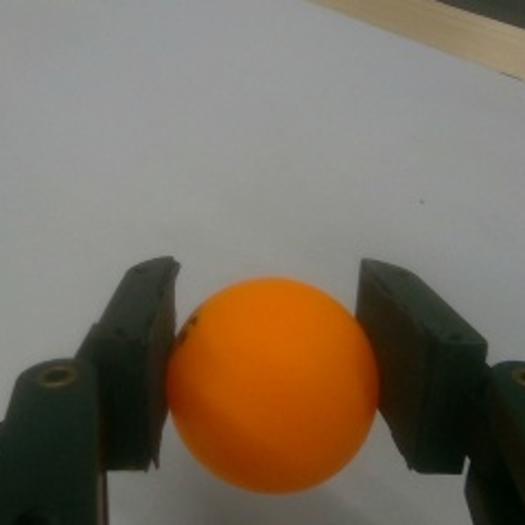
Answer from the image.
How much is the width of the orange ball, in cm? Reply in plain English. A grasp on the orange ball requires a jaw opening of about 3.5 cm.
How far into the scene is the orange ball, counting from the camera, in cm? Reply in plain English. The depth of the orange ball is 7.5 cm.
